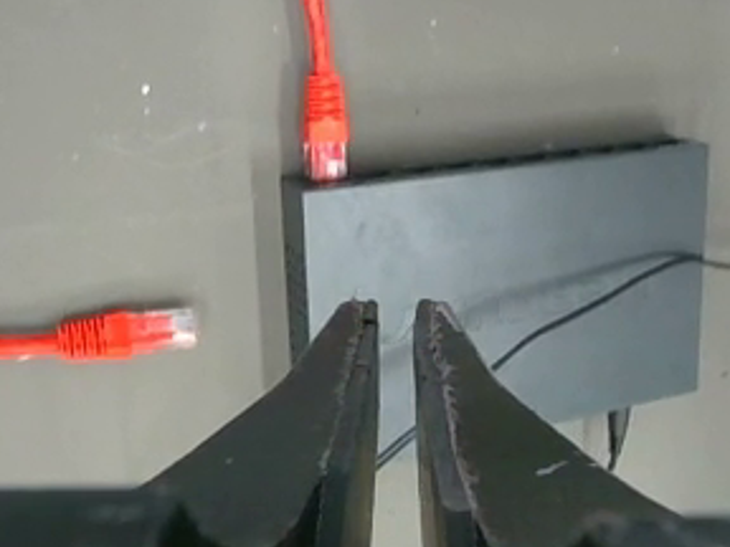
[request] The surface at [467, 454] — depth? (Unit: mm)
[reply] 91 millimeters.
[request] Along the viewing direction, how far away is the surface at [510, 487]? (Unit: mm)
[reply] 82 millimeters.
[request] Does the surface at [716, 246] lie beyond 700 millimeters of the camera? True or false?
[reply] False.
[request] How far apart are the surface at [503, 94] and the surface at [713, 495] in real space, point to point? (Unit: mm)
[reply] 215 millimeters.
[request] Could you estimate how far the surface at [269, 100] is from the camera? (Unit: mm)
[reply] 326 millimeters.
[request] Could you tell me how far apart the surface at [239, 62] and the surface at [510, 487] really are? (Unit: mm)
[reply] 258 millimeters.
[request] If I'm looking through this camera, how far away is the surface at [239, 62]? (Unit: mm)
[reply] 319 millimeters.
